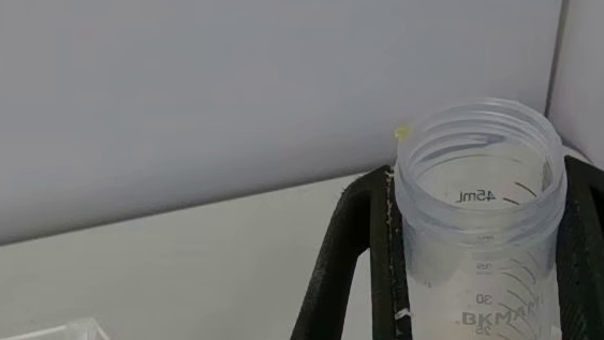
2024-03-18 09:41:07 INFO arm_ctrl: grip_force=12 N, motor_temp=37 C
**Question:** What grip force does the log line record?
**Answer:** The log line records a grip force of 12 N.

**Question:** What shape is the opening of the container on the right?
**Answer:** Round

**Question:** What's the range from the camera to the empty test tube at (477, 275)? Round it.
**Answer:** ~14 centimeters

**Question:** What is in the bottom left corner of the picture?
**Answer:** Part of a clear plastic object

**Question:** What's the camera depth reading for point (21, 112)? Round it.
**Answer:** ~30 centimeters

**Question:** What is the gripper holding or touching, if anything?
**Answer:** The gripper is holding a clear plastic tube with no cap.

